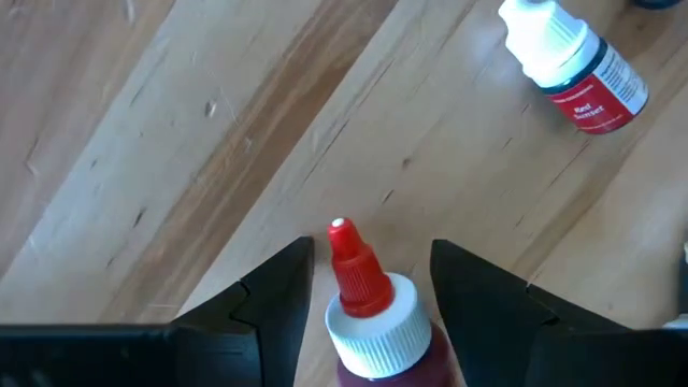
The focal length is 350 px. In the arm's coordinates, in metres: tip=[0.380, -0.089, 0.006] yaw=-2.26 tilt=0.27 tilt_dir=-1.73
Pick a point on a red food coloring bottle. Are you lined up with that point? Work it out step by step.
Red food coloring bottle: at (376, 323)
Spot straight below the gripper: (378, 256)
Error right in the image ≈ -0.006 m
Error up in the image ≈ -0.011 m
Image right, in the arm's axes = (cos(yaw), sin(yaw)) = (cos(-2.26), sin(-2.26)) = (-0.636, -0.772)
Image up, in the arm's axes = (-sin(yaw), cos(yaw)) = (0.772, -0.636)
Move = error right * image right + error up * image up = -0.006 * (-0.636, -0.772) + (-0.011) * (0.772, -0.636) = (-0.005, 0.012) m
Target = tip + move = (0.380, -0.089) + (-0.005, 0.012) = (0.375, -0.077) m
Distance to move = sqrt((-0.005)^2 + 0.012^2) = 0.013 m
Lined up (within 0.02 m)? 0.013 < 0.02, so yes
